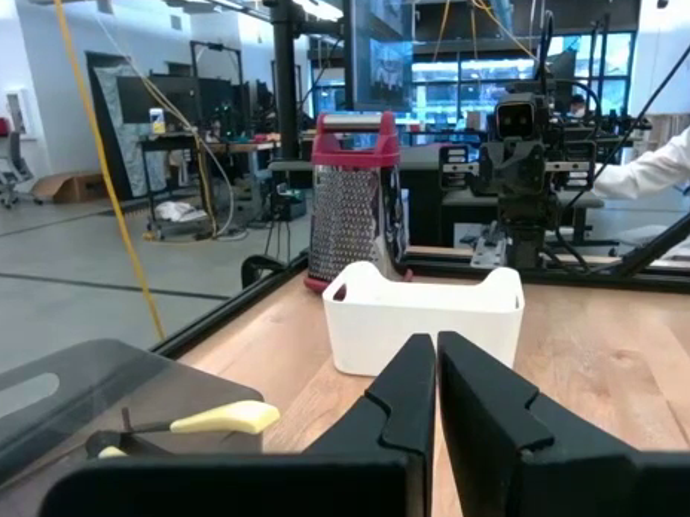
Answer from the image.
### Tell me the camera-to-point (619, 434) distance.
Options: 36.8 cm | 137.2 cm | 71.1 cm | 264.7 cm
36.8 cm

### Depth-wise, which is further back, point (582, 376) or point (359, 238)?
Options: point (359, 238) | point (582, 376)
point (359, 238)

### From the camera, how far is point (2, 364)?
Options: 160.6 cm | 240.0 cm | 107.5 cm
240.0 cm

